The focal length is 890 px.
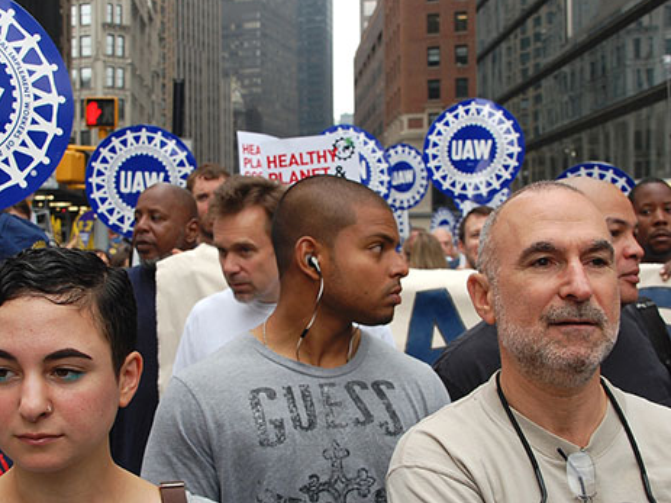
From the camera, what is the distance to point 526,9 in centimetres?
5147

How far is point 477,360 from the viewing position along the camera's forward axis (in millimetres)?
3281

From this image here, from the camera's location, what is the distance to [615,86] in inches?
1553

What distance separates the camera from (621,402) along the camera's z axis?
2.16m

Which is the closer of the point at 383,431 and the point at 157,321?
the point at 383,431

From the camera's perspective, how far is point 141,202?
541 centimetres

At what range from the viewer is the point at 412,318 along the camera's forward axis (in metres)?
5.91

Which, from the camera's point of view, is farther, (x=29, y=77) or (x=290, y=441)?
(x=29, y=77)

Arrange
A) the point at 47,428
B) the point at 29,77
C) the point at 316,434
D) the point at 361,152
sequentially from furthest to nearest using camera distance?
the point at 361,152, the point at 29,77, the point at 316,434, the point at 47,428

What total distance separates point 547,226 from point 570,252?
0.08m

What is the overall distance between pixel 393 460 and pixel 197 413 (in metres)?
0.64

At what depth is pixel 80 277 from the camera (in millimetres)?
1889

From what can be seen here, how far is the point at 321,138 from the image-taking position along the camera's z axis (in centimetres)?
684

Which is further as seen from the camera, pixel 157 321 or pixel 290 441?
pixel 157 321

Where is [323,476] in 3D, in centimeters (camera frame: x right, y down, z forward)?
(-3, 61, 244)

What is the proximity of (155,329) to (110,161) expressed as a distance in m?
4.18

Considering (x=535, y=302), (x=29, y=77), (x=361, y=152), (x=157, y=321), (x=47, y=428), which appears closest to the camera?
(x=47, y=428)

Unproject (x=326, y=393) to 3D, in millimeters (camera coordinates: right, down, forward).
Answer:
(-25, 410, 2579)

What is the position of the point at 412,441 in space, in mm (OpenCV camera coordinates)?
(176, 435, 2058)

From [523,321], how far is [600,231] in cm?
29

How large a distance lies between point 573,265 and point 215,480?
1.14 meters

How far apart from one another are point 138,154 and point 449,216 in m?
13.7

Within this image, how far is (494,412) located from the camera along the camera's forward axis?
210 centimetres
